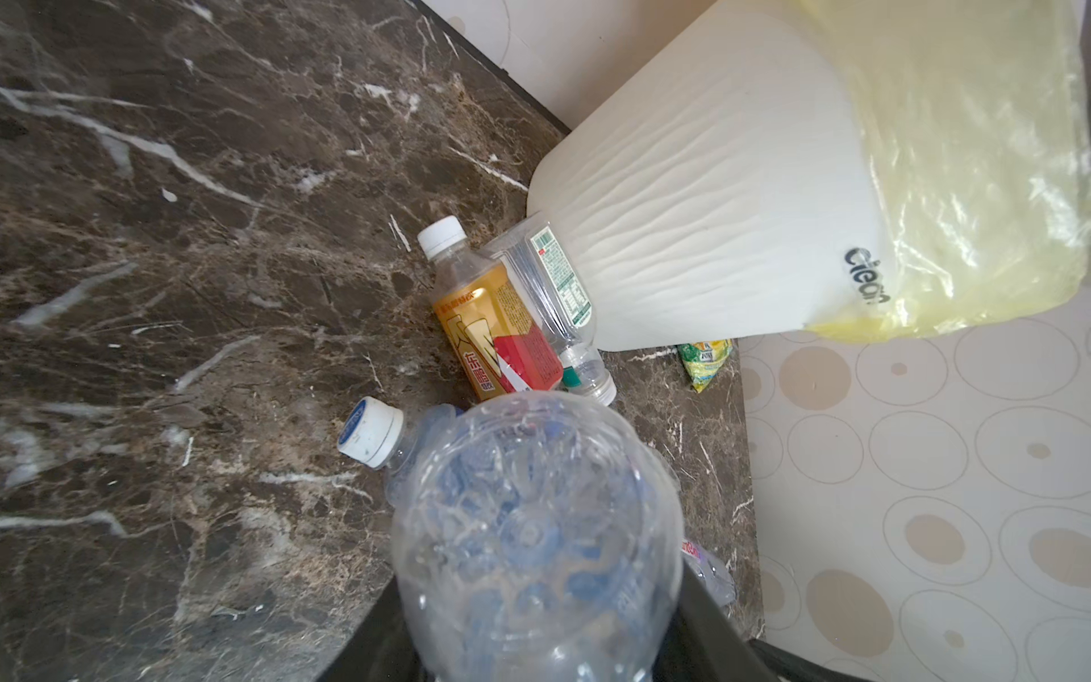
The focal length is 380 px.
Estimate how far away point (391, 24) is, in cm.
29.7
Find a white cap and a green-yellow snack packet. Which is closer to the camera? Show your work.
White cap: at (369, 434), depth ≈ 19.6 cm
Green-yellow snack packet: at (702, 356), depth ≈ 51.7 cm
Depths: 19.6 < 51.7
Closer: white cap
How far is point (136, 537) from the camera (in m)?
0.17
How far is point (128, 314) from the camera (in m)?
0.17
